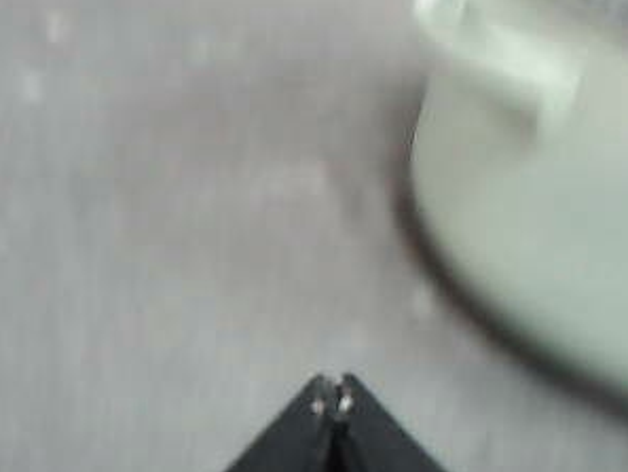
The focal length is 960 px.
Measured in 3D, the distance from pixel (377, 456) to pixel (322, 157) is 0.38 m.
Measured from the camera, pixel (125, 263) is 0.39 m away.
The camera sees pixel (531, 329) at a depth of 0.36 m.
